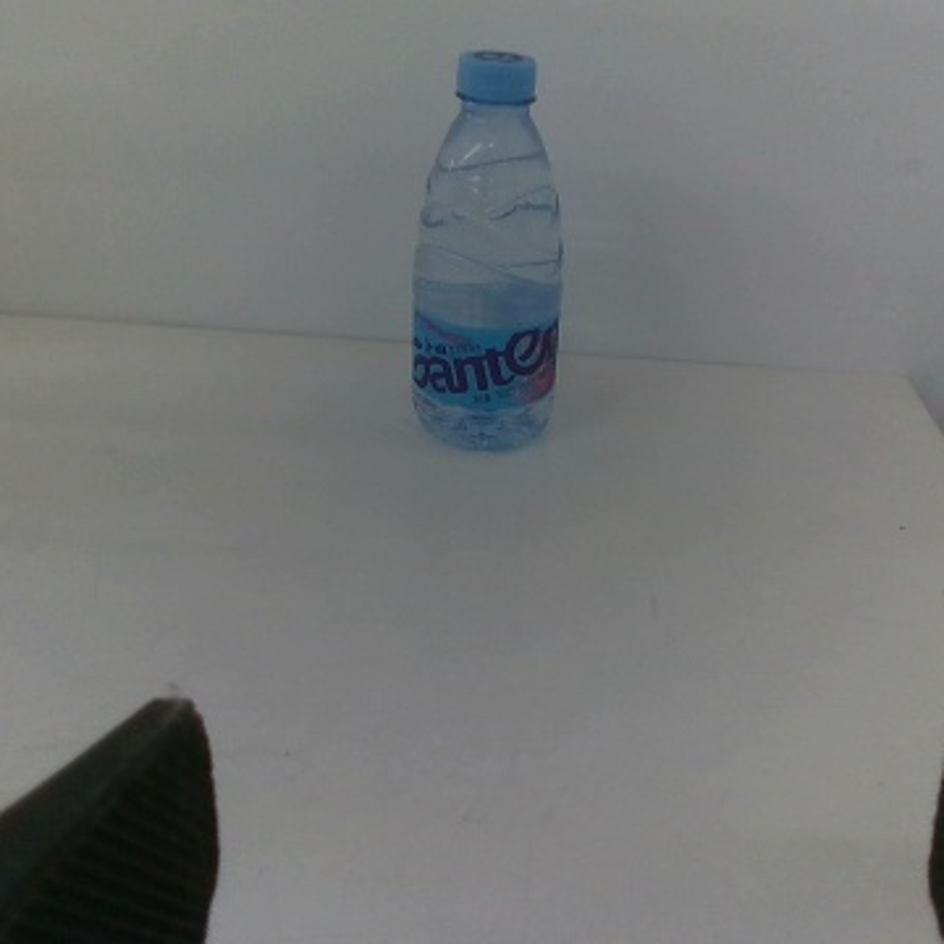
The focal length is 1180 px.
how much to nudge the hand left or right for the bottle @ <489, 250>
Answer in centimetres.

Just about 1.7 centimetres left.

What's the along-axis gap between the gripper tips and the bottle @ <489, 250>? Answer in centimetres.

About 39.6 centimetres, forward only.

